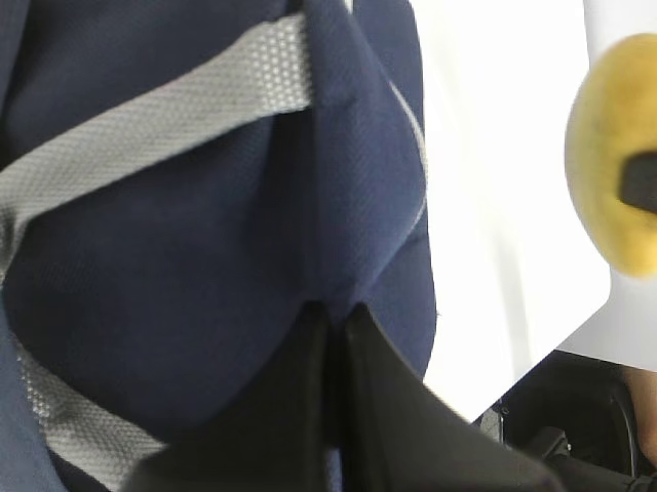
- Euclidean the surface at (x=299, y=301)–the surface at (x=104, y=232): 0.05 metres
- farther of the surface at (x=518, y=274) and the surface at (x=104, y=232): The surface at (x=518, y=274)
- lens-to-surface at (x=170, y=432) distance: 0.13 metres
